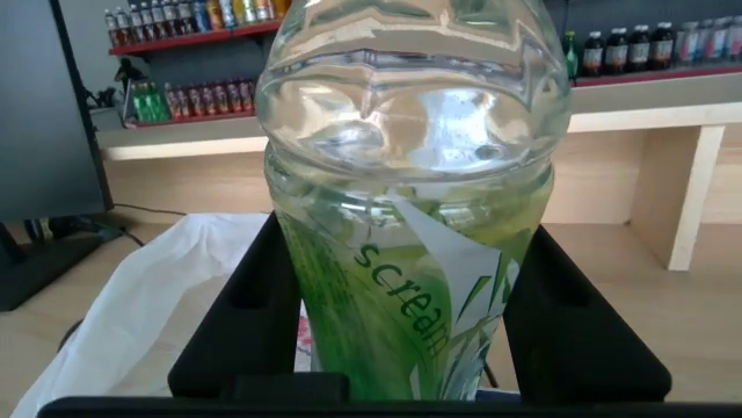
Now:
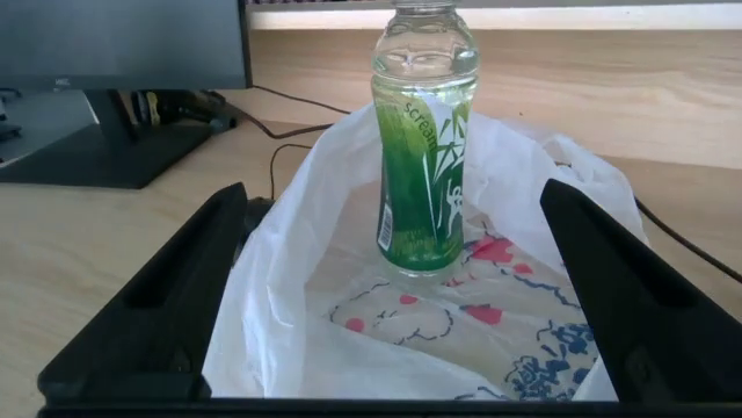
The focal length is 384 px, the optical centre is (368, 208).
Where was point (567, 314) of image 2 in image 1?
hidden
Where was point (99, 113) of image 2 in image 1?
out of view
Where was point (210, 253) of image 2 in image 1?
on the gripper
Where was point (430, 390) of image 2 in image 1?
out of view
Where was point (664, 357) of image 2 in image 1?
on the gripper
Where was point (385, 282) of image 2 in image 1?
hidden
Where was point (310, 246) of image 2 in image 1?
[118, 350]
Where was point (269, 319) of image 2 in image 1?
out of view
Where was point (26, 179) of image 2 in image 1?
out of view
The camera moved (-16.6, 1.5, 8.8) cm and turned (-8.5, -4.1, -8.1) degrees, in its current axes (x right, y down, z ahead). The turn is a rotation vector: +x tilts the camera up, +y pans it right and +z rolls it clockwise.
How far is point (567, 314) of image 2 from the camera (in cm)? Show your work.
In image 1: hidden, so can't triangulate
Estimated depth ≈ 27.3 cm
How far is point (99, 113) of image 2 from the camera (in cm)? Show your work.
In image 1: out of view, so can't triangulate
Estimated depth ≈ 52.9 cm
